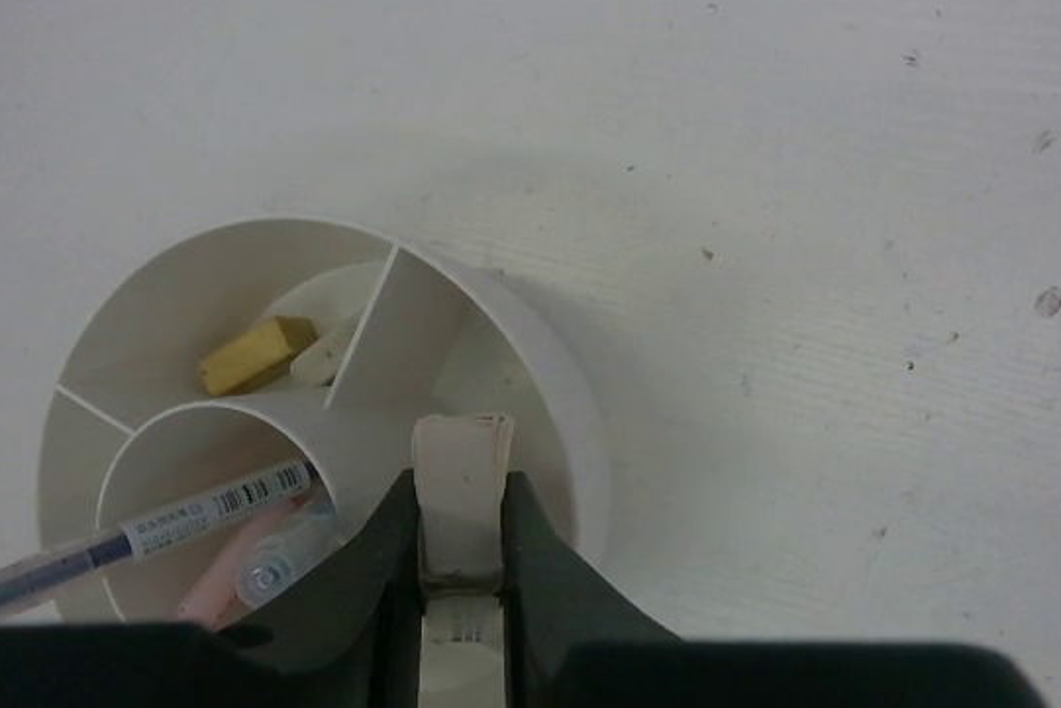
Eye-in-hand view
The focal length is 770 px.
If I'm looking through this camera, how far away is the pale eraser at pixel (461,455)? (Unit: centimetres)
13.2

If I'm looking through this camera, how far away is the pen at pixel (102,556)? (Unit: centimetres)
16.4

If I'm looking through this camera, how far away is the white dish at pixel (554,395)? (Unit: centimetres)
17.6

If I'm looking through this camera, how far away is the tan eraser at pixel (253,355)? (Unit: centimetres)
23.4

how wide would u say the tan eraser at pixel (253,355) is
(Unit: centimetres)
1.7

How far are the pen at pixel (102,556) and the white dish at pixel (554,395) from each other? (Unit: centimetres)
10.5

